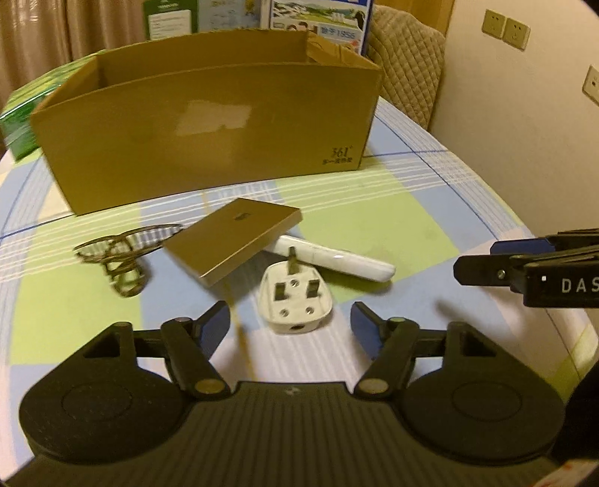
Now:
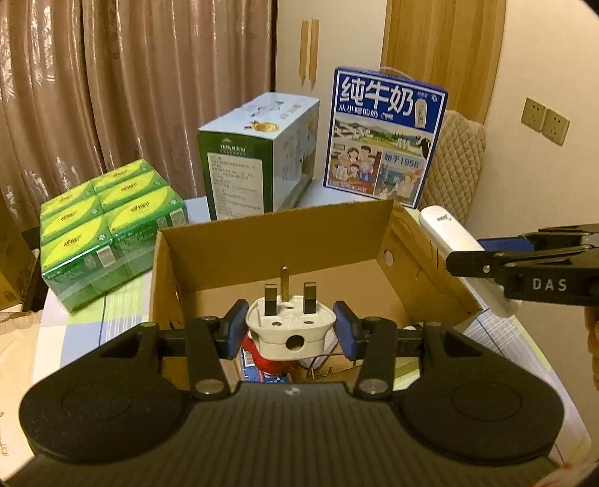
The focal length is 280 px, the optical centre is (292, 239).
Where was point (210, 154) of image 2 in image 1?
[151, 16]
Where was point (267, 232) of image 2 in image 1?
[183, 53]
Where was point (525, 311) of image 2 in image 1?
hidden
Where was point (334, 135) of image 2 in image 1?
[273, 15]
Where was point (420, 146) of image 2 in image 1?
[355, 18]
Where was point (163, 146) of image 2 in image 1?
hidden
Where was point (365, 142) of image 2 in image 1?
[302, 18]
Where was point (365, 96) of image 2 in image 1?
out of view
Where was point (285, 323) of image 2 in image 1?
moved
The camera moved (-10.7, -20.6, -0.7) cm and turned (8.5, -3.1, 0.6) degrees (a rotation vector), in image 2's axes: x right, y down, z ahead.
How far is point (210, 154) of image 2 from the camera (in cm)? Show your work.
Same point in image 1: (151, 16)
Lens distortion: too large to triangulate
Estimated depth: about 39.9 cm
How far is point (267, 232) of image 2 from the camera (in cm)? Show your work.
Same point in image 1: (183, 53)
Lens distortion: too large to triangulate
Estimated depth: about 36.5 cm
